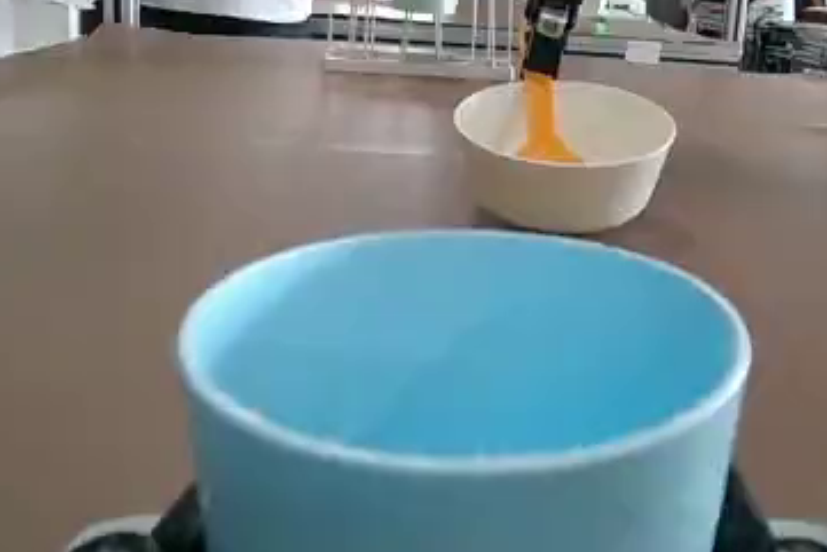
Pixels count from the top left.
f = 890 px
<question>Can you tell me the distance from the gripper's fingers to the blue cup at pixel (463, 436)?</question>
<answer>0.4 in</answer>
